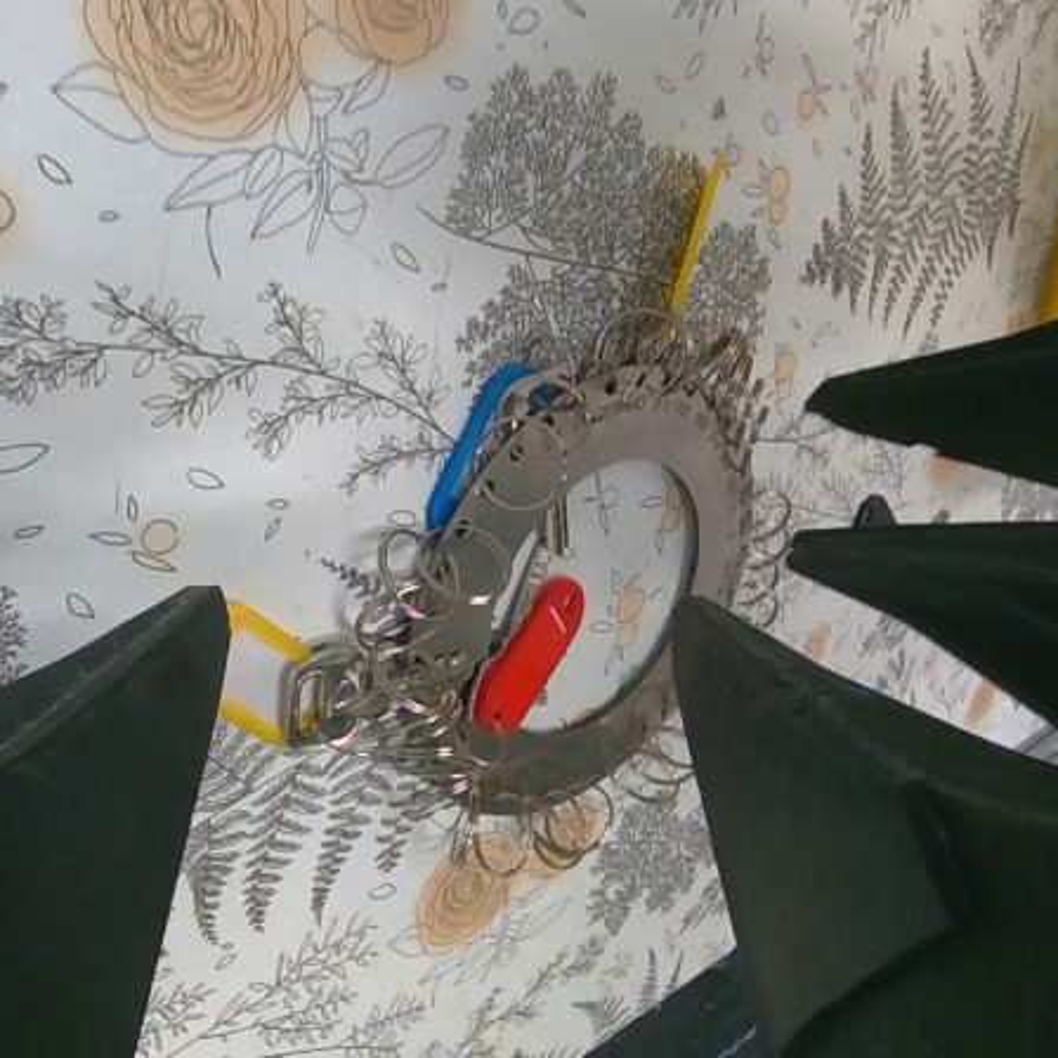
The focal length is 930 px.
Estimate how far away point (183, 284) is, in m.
0.168
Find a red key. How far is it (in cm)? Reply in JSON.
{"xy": [516, 674], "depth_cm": 24.9}
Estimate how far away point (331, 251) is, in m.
0.185
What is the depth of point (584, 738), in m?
0.287
